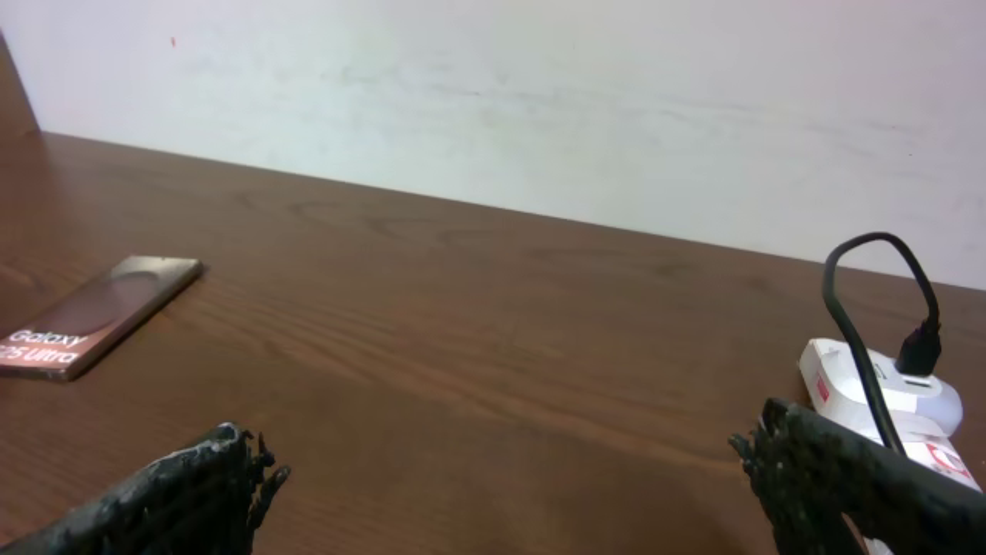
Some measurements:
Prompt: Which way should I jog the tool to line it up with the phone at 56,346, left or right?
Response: left

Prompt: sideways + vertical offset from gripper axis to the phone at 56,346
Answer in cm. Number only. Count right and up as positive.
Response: -30.9, -12.1

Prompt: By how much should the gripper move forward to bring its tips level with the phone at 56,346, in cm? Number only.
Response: 22.5

